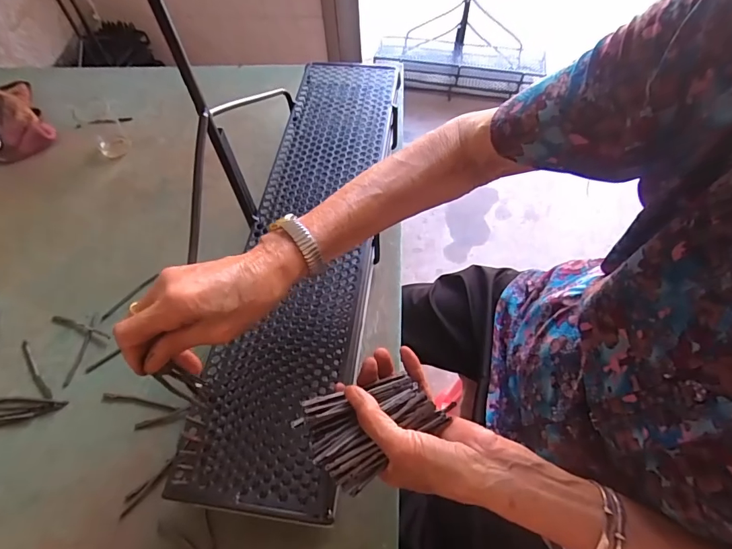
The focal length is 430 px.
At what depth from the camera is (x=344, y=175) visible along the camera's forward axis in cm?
55.7

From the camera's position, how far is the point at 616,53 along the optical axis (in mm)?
277

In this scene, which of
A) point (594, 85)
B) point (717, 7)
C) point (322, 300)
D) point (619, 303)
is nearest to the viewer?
point (717, 7)

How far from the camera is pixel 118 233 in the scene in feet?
2.092

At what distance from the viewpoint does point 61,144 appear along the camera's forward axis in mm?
727

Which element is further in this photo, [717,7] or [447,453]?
[447,453]

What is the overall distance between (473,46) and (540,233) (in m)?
0.771

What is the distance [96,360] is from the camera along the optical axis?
1.734 ft

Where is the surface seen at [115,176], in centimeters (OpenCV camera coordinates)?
(-41.2, -16.1, 70.3)

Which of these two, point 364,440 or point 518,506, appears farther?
point 364,440

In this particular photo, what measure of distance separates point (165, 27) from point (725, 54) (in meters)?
0.364

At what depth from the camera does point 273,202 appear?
0.532 metres

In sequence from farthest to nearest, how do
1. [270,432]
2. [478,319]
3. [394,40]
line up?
1. [394,40]
2. [478,319]
3. [270,432]

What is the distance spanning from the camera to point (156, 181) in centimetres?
69.9

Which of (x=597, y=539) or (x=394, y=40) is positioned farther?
(x=394, y=40)

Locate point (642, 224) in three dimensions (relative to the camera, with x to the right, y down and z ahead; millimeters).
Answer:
(211, -38, 326)

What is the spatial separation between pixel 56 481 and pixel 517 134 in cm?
57.8

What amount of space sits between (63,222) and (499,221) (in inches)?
45.91

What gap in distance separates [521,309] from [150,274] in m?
0.506

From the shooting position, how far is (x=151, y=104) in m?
0.829

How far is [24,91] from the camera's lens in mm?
813

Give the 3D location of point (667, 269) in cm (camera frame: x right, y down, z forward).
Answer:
(19.4, -0.3, 27.5)

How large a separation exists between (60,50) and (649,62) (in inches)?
66.45
